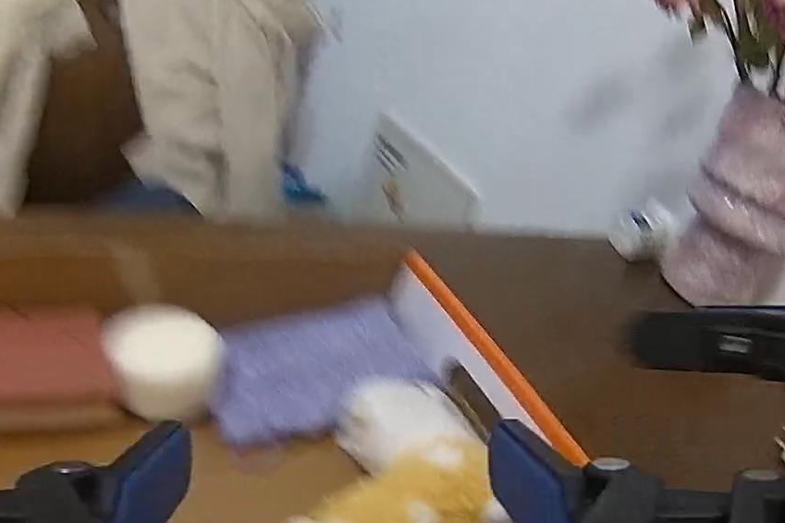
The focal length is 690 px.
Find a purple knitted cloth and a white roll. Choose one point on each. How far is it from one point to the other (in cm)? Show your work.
Purple knitted cloth: at (309, 378), depth ≈ 38.5 cm
White roll: at (165, 359), depth ≈ 34.7 cm
Gap in the image plane ≈ 7.4 cm
Depth gap = 38.5 - 34.7 = 3.8 cm
Total distance = √(gap in the image plane² + depth gap²) = √(7.4² + 3.8²) = 8.3 cm
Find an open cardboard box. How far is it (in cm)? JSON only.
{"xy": [475, 336], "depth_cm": 38.5}
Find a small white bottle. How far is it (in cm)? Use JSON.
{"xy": [642, 230], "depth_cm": 72.0}
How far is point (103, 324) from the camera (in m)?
0.39
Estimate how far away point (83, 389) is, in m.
0.32
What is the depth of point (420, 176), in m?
1.38
